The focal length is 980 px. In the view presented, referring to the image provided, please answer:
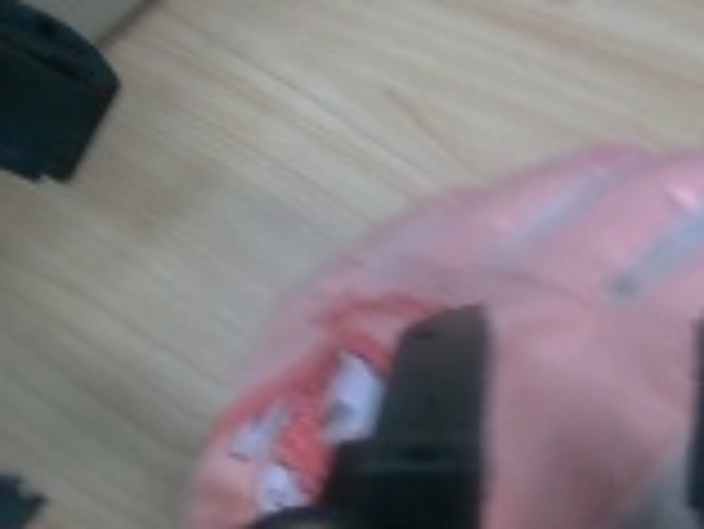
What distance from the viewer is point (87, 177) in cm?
28.8

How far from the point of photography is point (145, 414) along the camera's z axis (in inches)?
9.37

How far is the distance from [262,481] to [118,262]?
0.475 ft

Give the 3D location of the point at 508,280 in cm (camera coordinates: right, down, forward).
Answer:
(2.2, 0.2, 13.5)

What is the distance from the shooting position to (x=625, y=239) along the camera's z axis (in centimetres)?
13.4

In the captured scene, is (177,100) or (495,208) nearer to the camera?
(495,208)

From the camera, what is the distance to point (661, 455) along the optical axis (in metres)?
0.097

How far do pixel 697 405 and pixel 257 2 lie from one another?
0.837 feet

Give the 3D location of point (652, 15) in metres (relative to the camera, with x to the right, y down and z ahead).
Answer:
(0.089, -0.074, 0.286)

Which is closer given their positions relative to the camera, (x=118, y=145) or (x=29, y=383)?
(x=29, y=383)

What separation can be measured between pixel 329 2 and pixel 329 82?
0.036 metres

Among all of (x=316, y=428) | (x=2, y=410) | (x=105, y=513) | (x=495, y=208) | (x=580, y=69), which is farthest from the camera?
(x=580, y=69)

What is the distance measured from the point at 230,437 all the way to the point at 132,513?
8.3 cm

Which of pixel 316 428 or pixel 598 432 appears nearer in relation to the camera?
pixel 598 432

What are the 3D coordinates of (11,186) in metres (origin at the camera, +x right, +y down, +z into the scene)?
(-0.093, -0.021, 0.291)

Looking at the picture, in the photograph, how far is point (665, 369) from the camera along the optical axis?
0.345 ft

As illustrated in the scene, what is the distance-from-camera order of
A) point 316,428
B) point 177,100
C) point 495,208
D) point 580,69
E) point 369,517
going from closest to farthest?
point 369,517
point 316,428
point 495,208
point 580,69
point 177,100

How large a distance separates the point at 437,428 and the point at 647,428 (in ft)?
0.110

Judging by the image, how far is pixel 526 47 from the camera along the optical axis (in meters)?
0.287

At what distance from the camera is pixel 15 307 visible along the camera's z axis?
0.871 feet

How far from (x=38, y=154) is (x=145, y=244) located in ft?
0.378

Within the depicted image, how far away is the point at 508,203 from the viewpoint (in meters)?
0.165

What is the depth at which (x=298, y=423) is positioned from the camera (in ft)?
0.442
